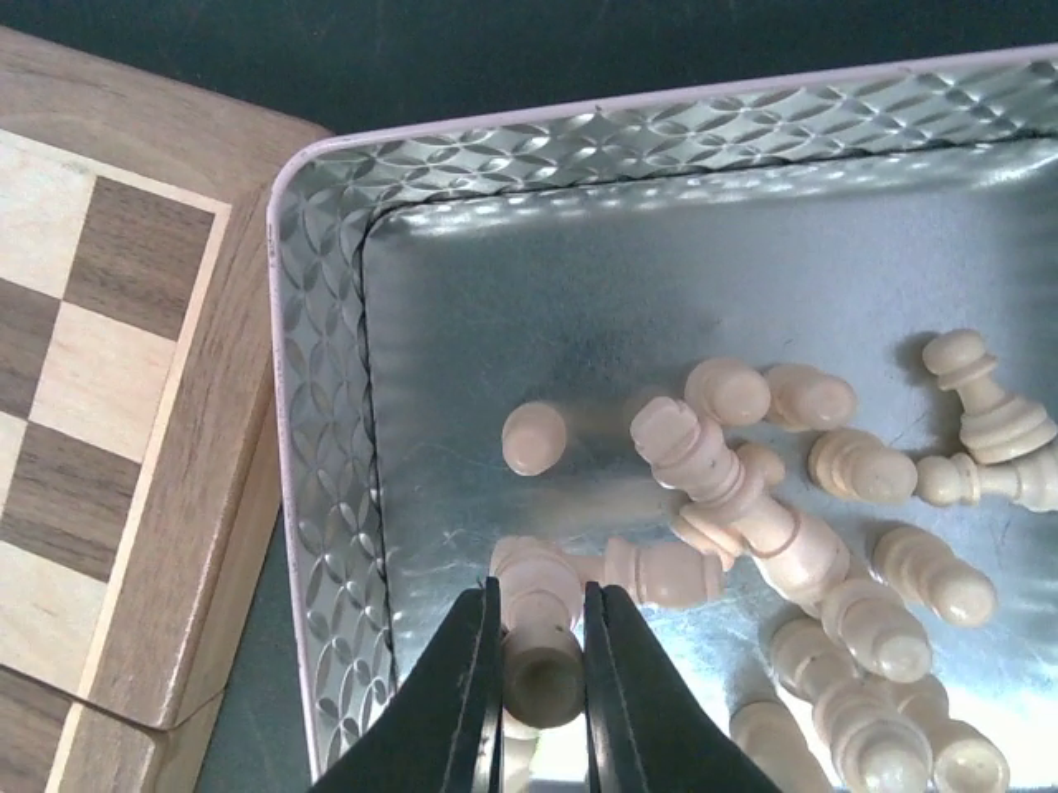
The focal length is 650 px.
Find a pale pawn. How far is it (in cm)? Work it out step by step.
Pixel: (1009, 425)
Opposite edges: (939, 337), (1023, 453)
Size in the image = √((1023 - 939)² + (453 - 337)²) = 143 px
True size ≈ 2.8 cm
Depth = focal length · true size / size in the image = 650 · 2.8 / 143 = 12.7 cm
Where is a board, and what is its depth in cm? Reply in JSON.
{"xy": [141, 455], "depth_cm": 14.8}
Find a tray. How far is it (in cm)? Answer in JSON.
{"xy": [471, 268], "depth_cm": 15.8}
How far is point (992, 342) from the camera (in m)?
0.14
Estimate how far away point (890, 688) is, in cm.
14.2
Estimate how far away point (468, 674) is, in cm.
6.6
